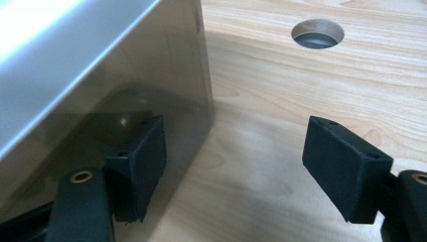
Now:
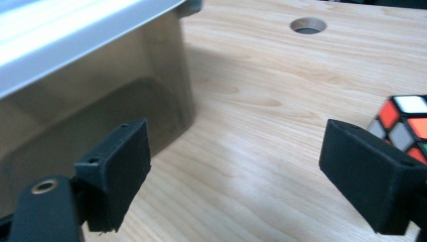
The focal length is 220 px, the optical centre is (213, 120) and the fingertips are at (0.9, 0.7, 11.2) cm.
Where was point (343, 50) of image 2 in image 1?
[377, 78]
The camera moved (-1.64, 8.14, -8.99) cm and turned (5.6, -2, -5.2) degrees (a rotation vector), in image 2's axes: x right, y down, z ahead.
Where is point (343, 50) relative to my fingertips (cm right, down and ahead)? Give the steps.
In image 1: (377, 78)
Lens distortion: small
Without the rotation = (377, 78) rotated by (-5.6, 2, 5.2) degrees = (390, 115)
Shift in y = 115 - 50 = 65 px
Pixels from centre = 115 - 120 = -5 px
Depth = (focal length · move down - pixels from centre · move ahead) / shift = (220 · 8.14 - (-5) · (-8.99)) / 65 = (1790.8 - 44.95) / 65 = 1745.85 / 65 = 26.9 cm
Right of the camera ≈ 16.2 cm
Down from the camera ≈ -8.6 cm
From the fingertips = (right, down, depth) - fingertips = (16.2, -8.6, 26.9) - (0.9, 0.7, 11.2) = (15.3, -9.3, 15.7) cm
Is that point where the fingertips would close? no
